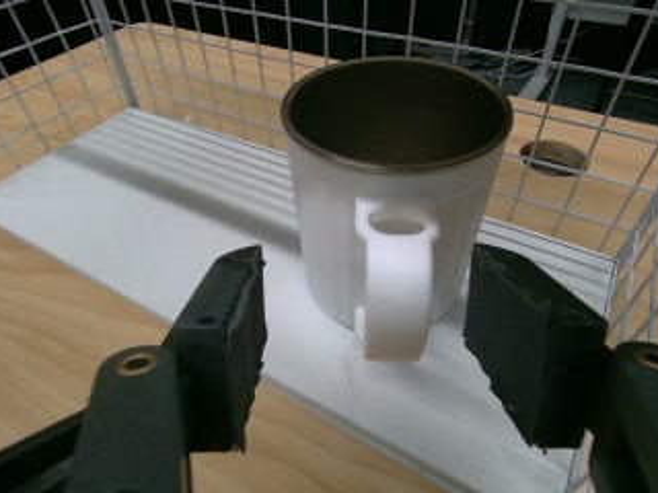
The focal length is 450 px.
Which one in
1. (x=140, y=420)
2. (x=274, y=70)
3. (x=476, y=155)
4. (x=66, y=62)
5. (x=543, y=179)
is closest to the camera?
(x=140, y=420)

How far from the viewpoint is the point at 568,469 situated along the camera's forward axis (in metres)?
0.171

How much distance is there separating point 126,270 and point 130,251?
0.58 inches

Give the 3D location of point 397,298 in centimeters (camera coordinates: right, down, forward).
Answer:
(2.0, 1.5, 13.1)

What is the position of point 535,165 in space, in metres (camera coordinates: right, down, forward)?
(0.154, -0.060, 0.331)

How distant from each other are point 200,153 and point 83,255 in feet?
0.374

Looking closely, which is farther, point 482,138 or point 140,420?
point 482,138

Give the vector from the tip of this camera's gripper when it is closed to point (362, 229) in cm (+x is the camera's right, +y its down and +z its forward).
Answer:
(0.2, -1.2, 3.0)

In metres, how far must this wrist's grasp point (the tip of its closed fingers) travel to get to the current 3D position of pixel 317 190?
0.058

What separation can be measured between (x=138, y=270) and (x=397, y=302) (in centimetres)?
17.6

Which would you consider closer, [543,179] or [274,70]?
[543,179]

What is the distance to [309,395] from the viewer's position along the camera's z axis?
19.7 cm

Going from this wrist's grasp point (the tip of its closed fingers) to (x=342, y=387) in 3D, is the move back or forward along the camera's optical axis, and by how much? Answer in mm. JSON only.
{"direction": "forward", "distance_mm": 86}

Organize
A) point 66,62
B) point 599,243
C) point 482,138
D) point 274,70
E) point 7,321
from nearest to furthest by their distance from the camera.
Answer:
point 482,138 < point 7,321 < point 599,243 < point 274,70 < point 66,62

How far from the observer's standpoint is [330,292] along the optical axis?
20.6 centimetres

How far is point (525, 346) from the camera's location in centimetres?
7.9

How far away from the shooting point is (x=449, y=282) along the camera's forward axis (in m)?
0.198

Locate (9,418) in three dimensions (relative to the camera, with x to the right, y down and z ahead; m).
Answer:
(-0.152, 0.082, 0.210)

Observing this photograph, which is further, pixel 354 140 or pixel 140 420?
pixel 354 140

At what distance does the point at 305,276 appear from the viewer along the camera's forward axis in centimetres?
24.4

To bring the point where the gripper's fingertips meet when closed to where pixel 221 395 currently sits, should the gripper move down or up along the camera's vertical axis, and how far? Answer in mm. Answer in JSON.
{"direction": "down", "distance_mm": 17}

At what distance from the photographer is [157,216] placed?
28.4 centimetres

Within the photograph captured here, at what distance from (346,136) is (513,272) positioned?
0.470 feet

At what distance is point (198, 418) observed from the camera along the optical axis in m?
0.073

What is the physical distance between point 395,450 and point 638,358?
0.137 m

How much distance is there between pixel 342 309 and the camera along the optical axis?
0.210 meters

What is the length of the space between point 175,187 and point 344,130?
14.5 centimetres
